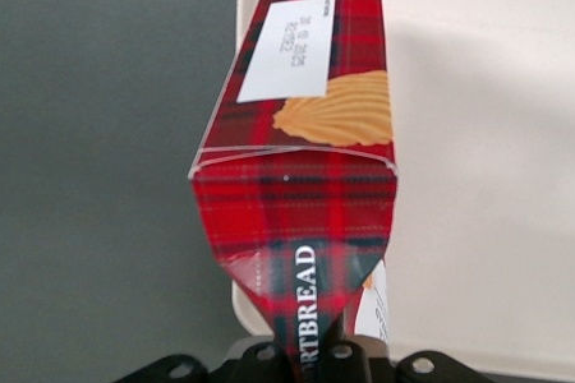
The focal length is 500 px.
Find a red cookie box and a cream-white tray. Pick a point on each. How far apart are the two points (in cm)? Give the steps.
Red cookie box: pixel (307, 155), depth ~ 10.4 cm
Cream-white tray: pixel (551, 130), depth ~ 29.0 cm
Offset in the image plane ~ 12.8 cm
Depth offset = 29.0 - 10.4 = 18.6 cm
Distance = sqrt(offset in the image plane**2 + depth offset**2) = sqrt(12.8**2 + 18.6**2) = 22.6 cm
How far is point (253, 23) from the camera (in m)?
0.150
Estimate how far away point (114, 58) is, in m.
0.294
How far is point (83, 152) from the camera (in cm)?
31.2
